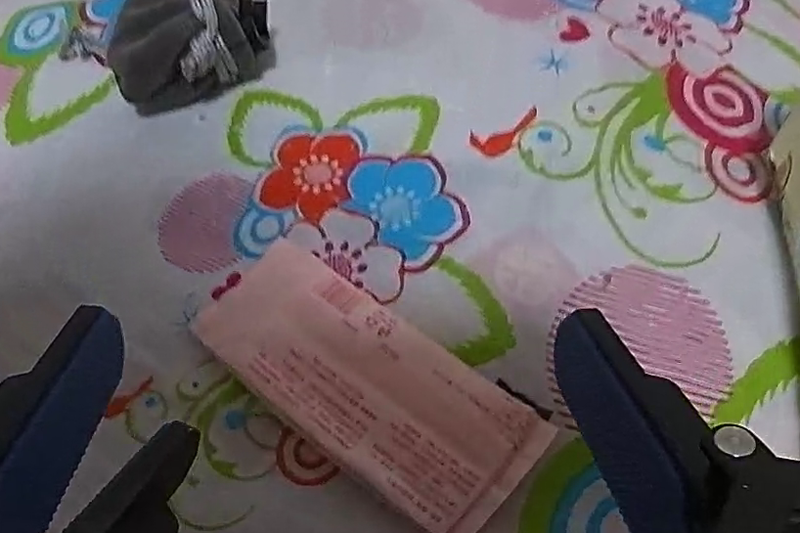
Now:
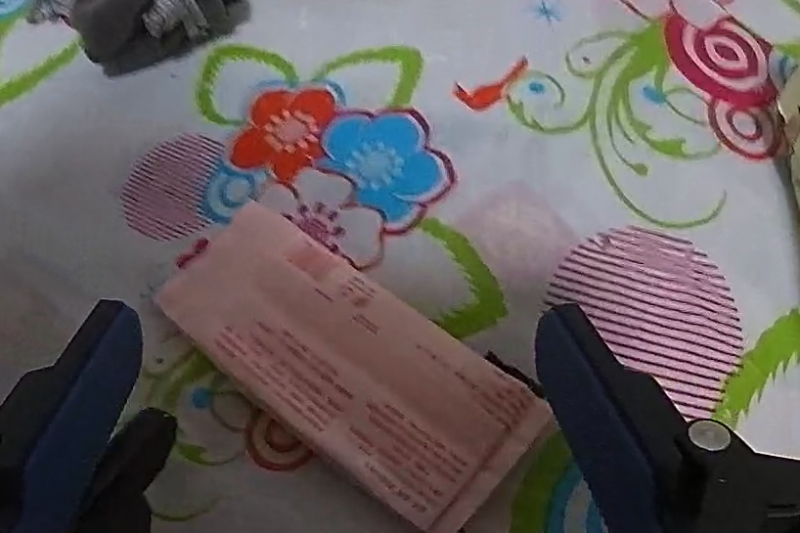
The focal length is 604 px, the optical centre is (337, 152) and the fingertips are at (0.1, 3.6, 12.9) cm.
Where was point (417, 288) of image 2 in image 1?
[434, 321]
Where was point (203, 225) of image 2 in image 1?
[235, 260]
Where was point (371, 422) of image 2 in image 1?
[392, 441]
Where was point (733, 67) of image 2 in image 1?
[729, 115]
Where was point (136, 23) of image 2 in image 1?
[173, 69]
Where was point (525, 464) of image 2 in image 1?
[530, 480]
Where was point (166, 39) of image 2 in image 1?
[199, 83]
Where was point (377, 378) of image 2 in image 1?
[398, 402]
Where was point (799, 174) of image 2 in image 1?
[788, 216]
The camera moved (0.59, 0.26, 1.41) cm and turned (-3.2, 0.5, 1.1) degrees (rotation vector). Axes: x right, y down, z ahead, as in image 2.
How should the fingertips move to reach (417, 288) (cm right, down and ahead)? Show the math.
Match in image 1: (434, 321)
Lens distortion: too large to triangulate
Depth: about 14.7 cm
Right of the camera = (x - centre x) * depth / focal length = (417 - 337) * 14.7 / 604 = 1.9 cm
Down from the camera = (y - centre y) * depth / focal length = (288 - 152) * 14.7 / 604 = 3.3 cm
Offset = (right, down, depth) - fingertips = (1.9, 3.3, 14.7) - (0.1, 3.6, 12.9) = (1.8, -0.3, 1.8) cm
Would closing now pinch that exact spot? no
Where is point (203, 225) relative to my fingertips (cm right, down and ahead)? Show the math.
Match in image 1: (235, 260)
Lens distortion: small
Without the rotation = (235, 260) rotated by (3.2, -0.5, -1.1) degrees = (232, 228)
Parallax in x = 232 - 203 = 29 px
Pixels from centre = 232 - 337 = -105 px
Depth = (focal length * move right - pixels from centre * move ahead) / parallax = (604 * 0.59 - (-105) * 1.41) / 29 = (356.36 - (-148.05)) / 29 = 504.41 / 29 = 17.4 cm
Right of the camera = (x - centre x) * depth / focal length = (203 - 337) * 17.4 / 604 = -3.9 cm
Down from the camera = (y - centre y) * depth / focal length = (225 - 152) * 17.4 / 604 = 2.1 cm
Offset = (right, down, depth) - fingertips = (-3.9, 2.1, 17.4) - (0.1, 3.6, 12.9) = (-4.0, -1.5, 4.5) cm
Would closing now pinch that exact spot? no
